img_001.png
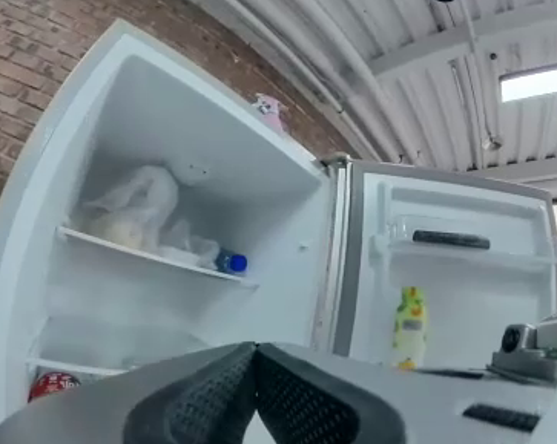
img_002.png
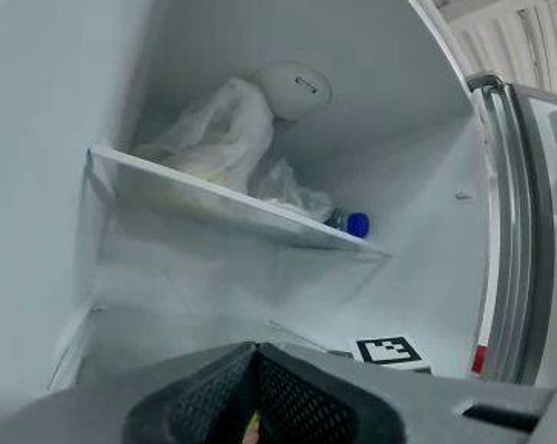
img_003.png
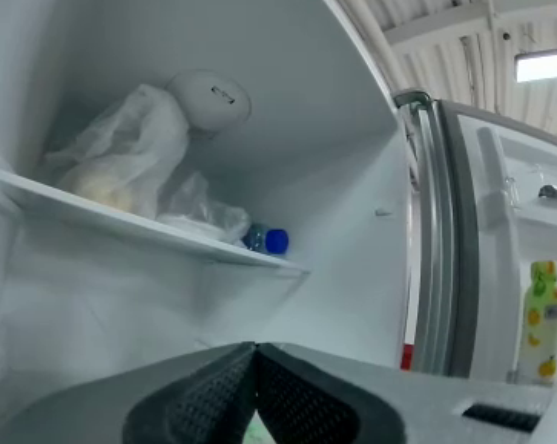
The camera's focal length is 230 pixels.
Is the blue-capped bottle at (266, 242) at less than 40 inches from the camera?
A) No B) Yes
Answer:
B
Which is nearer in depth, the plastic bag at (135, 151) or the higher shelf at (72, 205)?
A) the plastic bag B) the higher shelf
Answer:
B
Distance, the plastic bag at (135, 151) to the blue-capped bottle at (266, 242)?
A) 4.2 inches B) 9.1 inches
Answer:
B
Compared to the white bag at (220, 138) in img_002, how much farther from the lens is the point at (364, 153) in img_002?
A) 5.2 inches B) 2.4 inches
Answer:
A
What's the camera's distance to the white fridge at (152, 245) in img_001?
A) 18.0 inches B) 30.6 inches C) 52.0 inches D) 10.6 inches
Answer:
A
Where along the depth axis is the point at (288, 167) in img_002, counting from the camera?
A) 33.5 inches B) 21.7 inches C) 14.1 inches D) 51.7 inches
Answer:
C
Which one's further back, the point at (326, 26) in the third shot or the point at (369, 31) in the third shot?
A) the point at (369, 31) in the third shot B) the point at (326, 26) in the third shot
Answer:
A
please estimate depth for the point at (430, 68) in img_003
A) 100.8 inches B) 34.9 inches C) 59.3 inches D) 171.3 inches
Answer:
C
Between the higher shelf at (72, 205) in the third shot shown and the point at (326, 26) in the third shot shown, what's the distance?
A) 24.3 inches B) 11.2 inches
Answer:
B
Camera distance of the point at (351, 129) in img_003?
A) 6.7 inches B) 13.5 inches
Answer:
B
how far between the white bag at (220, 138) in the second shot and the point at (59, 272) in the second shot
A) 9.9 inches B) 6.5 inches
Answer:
A
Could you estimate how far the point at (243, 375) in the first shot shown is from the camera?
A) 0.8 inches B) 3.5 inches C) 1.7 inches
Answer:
B
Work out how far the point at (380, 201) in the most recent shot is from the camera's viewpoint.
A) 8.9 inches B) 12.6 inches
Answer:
B
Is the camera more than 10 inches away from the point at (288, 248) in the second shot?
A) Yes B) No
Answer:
A
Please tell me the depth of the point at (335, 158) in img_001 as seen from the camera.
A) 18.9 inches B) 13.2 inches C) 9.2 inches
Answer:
A
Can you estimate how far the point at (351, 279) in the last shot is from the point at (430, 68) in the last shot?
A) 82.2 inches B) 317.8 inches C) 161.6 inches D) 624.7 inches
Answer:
A
